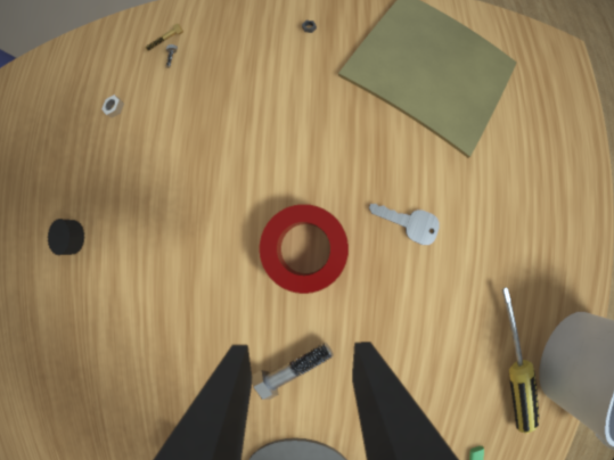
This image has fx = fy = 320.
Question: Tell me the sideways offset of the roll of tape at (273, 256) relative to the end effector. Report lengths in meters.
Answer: Left by 0.015 m.

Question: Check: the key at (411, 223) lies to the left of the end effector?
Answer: No.

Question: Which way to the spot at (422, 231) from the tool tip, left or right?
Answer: Right.

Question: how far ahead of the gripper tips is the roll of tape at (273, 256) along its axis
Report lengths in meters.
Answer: ~0.108 m.

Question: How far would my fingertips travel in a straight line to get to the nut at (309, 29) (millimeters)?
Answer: ~230 mm.

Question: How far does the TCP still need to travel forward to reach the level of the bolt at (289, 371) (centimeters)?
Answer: ~9.1 cm.

